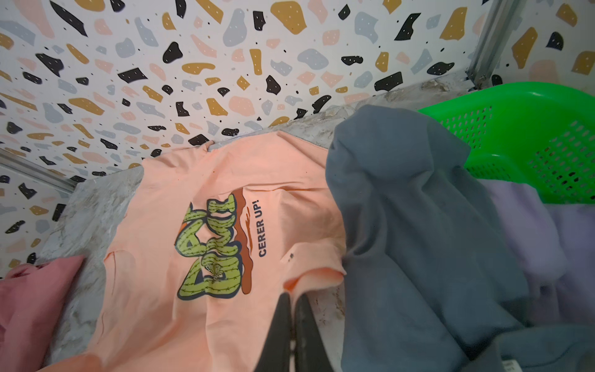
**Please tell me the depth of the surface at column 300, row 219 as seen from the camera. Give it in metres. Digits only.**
0.362

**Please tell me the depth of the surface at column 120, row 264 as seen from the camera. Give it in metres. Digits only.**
0.464

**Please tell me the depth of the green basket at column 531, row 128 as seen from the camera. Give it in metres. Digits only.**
0.265

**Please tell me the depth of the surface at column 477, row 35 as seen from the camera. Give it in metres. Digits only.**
0.379

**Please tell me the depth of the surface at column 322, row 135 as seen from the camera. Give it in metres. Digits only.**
0.448

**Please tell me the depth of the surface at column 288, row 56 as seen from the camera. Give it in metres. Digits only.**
0.406

